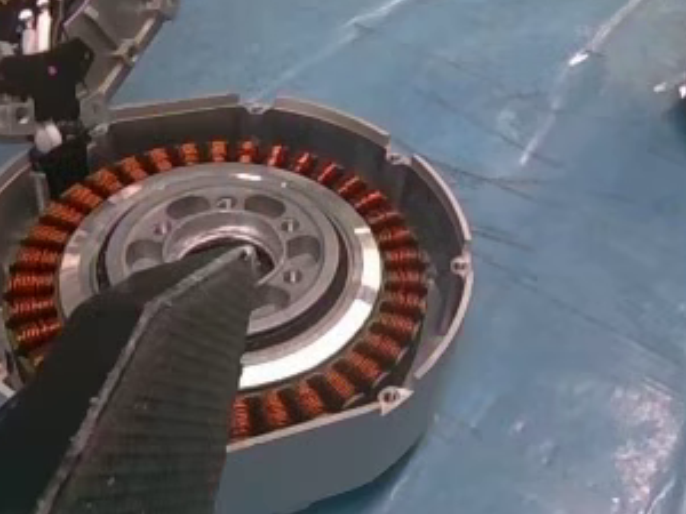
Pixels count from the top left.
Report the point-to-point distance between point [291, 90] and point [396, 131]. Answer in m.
0.036m.
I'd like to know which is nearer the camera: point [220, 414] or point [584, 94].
Point [220, 414].
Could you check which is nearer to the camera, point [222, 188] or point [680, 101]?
Point [222, 188].
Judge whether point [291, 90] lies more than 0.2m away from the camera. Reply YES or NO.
YES.
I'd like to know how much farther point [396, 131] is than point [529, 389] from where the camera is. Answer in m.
0.061m.
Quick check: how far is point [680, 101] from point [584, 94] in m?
0.032m.
